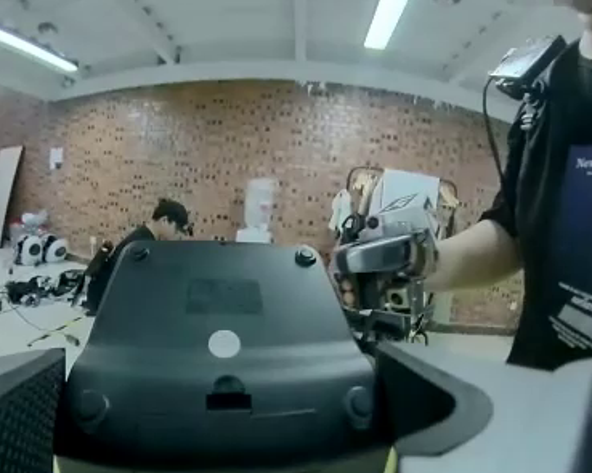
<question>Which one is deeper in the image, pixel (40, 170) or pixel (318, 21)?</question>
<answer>Pixel (40, 170).</answer>
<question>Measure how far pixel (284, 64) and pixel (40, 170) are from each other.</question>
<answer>3.89 metres.</answer>
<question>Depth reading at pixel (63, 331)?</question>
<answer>1.24 metres.</answer>
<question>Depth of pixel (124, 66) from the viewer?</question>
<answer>2.22 metres.</answer>
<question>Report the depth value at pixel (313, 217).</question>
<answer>2.53 metres.</answer>
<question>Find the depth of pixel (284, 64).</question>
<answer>2.31 metres.</answer>
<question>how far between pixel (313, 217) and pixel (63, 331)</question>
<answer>2.50 metres.</answer>
